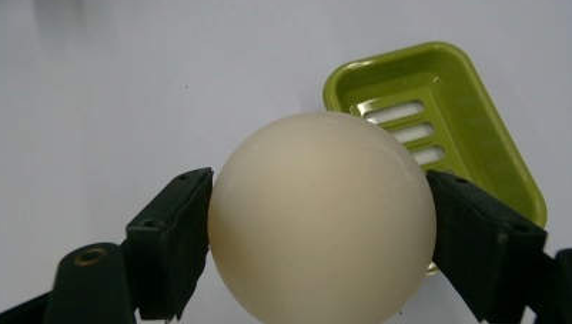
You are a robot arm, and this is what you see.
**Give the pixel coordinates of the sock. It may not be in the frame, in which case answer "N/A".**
N/A

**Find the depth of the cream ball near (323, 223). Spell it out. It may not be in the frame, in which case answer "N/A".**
Eight centimetres.

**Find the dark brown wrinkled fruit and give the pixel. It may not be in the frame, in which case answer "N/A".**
N/A

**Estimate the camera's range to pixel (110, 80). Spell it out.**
Twenty-four centimetres.

